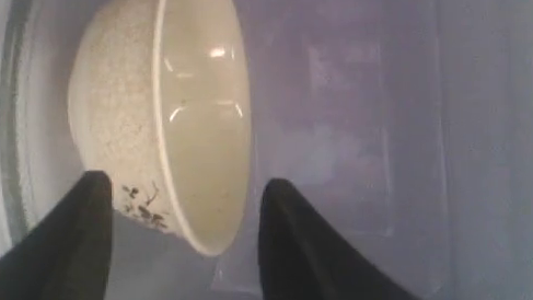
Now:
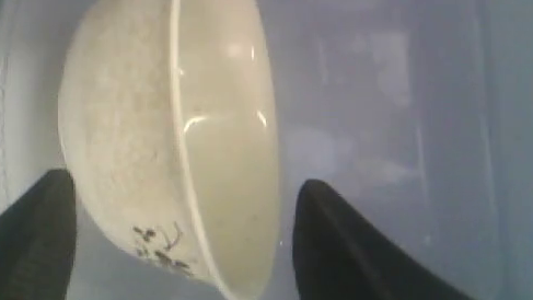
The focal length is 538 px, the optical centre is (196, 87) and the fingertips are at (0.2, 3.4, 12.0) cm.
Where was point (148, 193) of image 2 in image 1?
[134, 159]
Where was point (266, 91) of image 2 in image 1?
[243, 86]
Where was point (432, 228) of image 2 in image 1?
[393, 220]
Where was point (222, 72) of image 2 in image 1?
[206, 69]
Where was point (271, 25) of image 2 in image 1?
[262, 29]
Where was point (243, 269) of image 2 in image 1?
[212, 231]
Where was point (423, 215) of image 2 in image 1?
[386, 207]
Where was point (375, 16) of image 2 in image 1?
[355, 25]
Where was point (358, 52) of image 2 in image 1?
[340, 56]
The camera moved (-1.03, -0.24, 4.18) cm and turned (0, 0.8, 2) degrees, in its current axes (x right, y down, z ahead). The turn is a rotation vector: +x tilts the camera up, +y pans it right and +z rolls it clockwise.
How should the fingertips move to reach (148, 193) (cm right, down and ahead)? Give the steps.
Match in image 1: (134, 159)
Lens distortion: small
With the camera's turn undone = (134, 159) rotated by (0, -0.8, -2) degrees = (129, 161)
Shift in y = 161 - 193 = -32 px
Pixels from centre = 161 - 87 = 74 px
Depth = (focal length * move down - pixels from centre * move ahead) / shift = (538 * (-0.24) - 74 * 4.18) / (-32) = (-129.12 - 309.32) / (-32) = -438.44 / (-32) = 13.7 cm
Right of the camera = (x - centre x) * depth / focal length = (148 - 196) * 13.7 / 538 = -1.2 cm
Down from the camera = (y - centre y) * depth / focal length = (193 - 87) * 13.7 / 538 = 2.7 cm
Offset = (right, down, depth) - fingertips = (-1.2, 2.7, 13.7) - (0.2, 3.4, 12.0) = (-1.4, -0.7, 1.7) cm
Between the fingers? no
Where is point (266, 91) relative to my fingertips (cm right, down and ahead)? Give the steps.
Match in image 1: (243, 86)
Lens distortion: small
With the camera's turn undone = (243, 86) rotated by (0, -0.8, -2) degrees = (235, 84)
Shift in x = 235 - 266 = -31 px
Pixels from centre = 235 - 196 = 39 px
Depth = (focal length * move right - pixels from centre * move ahead) / shift = (538 * (-1.03) - 39 * 4.18) / (-31) = (-554.14 - 163.02) / (-31) = -717.16 / (-31) = 23.1 cm
Right of the camera = (x - centre x) * depth / focal length = (266 - 196) * 23.1 / 538 = 3.0 cm
Down from the camera = (y - centre y) * depth / focal length = (91 - 87) * 23.1 / 538 = 0.2 cm
Offset = (right, down, depth) - fingertips = (3.0, 0.2, 23.1) - (0.2, 3.4, 12.0) = (2.8, -3.2, 11.1) cm
Between the fingers? no
